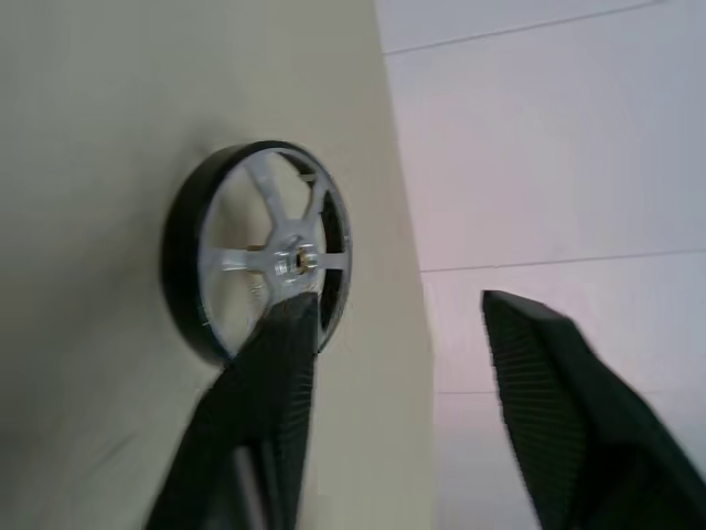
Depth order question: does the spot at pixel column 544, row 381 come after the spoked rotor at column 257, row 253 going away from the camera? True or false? False.
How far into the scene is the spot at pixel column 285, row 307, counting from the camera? Approximately 0.087 m.
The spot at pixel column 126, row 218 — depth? Approximately 0.111 m.
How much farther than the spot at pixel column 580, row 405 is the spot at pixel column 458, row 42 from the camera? Approximately 0.502 m.
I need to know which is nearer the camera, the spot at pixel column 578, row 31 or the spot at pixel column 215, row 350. The spot at pixel column 215, row 350.
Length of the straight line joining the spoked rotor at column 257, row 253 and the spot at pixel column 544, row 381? Approximately 0.098 m.
